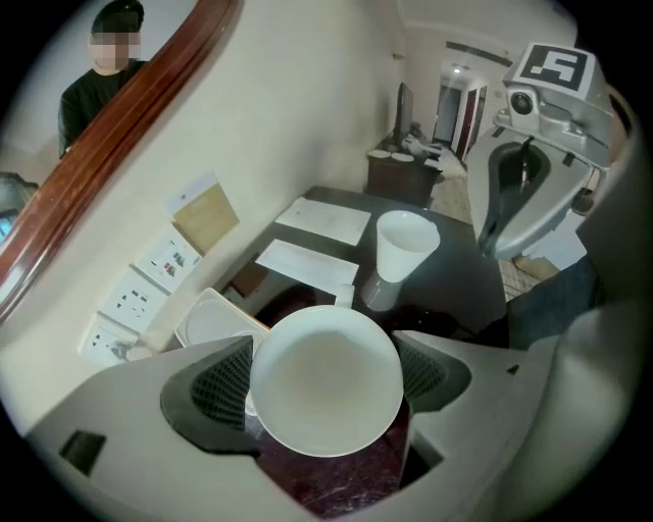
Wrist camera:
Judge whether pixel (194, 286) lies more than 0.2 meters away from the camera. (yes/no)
Yes

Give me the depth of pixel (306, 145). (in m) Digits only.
0.398

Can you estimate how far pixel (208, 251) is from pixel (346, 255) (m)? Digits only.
0.268

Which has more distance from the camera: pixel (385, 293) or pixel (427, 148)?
pixel (427, 148)

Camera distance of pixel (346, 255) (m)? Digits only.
0.292

